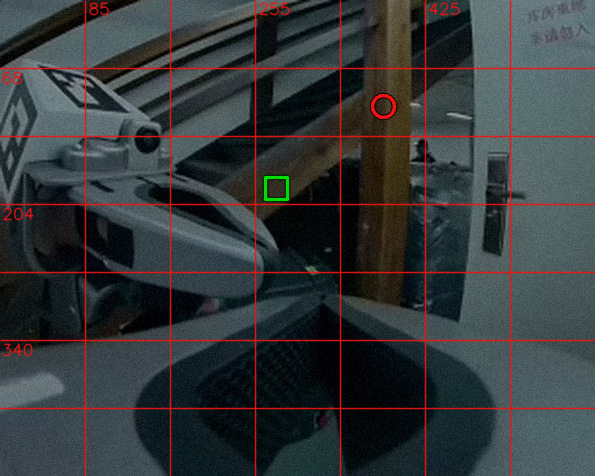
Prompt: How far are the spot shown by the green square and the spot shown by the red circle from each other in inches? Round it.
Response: 22

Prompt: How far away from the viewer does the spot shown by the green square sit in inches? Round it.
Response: 43

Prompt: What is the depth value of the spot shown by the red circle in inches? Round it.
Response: 42

